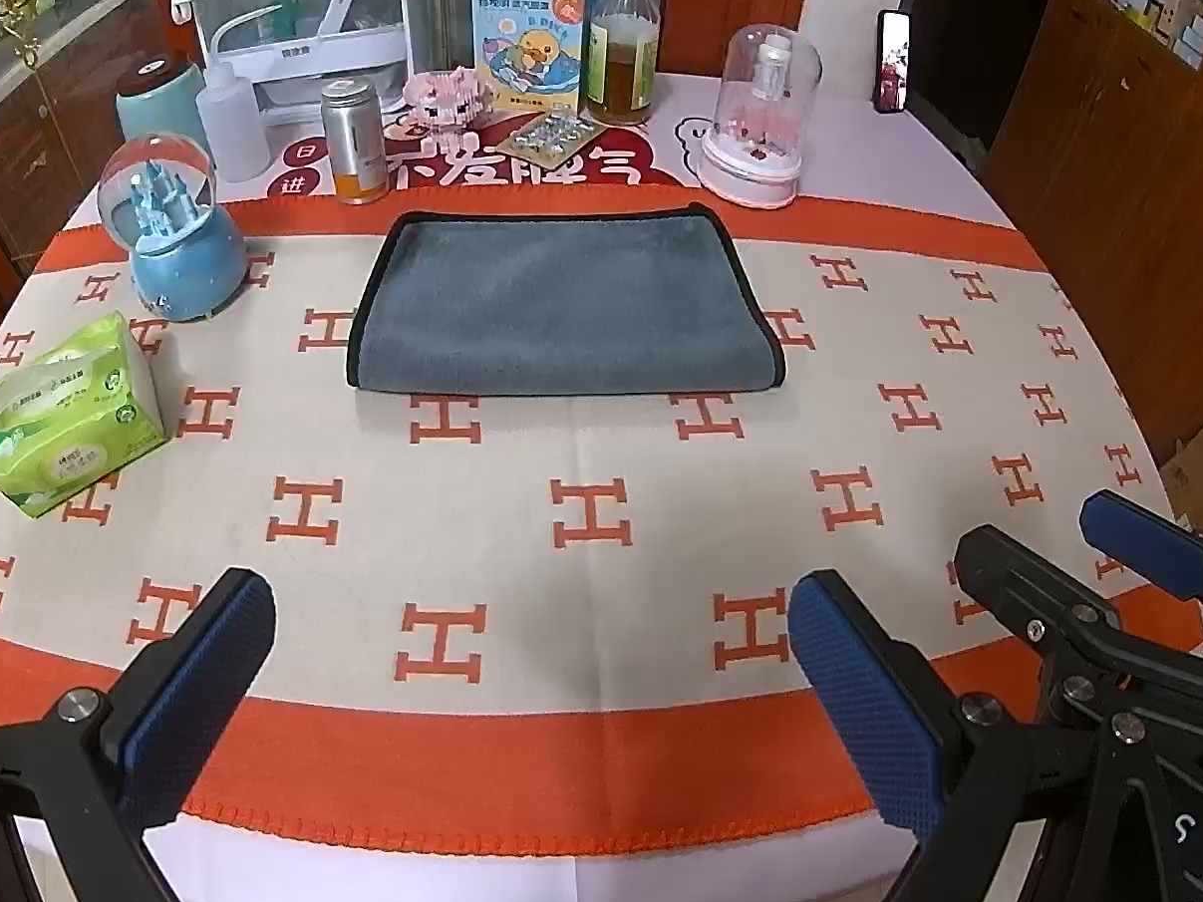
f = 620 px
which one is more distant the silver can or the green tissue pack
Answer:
The silver can is further.
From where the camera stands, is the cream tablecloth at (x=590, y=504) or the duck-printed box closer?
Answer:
The cream tablecloth is in front.
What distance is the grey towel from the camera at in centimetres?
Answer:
About 43.6 centimeters.
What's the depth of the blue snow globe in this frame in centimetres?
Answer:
That's 39.8 centimeters.
